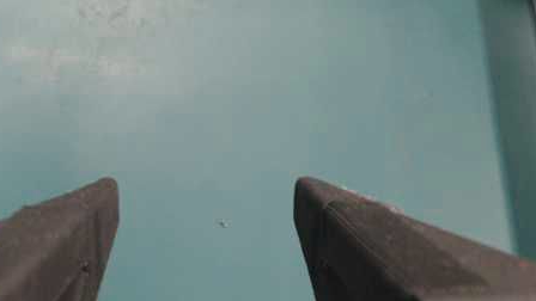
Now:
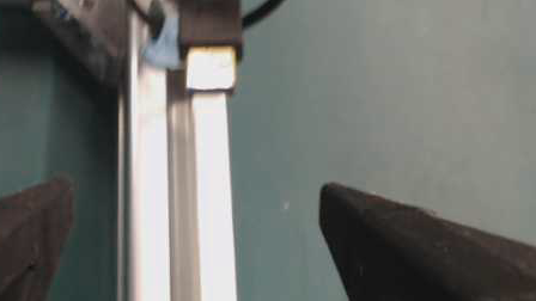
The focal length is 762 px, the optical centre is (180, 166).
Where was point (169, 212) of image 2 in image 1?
out of view
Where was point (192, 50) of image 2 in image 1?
out of view
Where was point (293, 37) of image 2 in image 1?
out of view
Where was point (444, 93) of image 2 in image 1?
out of view
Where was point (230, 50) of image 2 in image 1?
out of view
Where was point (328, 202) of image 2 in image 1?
on the gripper
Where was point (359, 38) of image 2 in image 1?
out of view
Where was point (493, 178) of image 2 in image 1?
out of view
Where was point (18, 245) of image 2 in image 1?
on the gripper
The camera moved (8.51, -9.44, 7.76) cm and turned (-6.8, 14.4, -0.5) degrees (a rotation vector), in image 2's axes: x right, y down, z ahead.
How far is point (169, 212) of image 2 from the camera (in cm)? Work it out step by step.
In image 1: out of view, so can't triangulate
Estimated depth ≈ 21.6 cm
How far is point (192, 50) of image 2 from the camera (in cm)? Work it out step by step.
In image 1: out of view, so can't triangulate
Estimated depth ≈ 19.2 cm
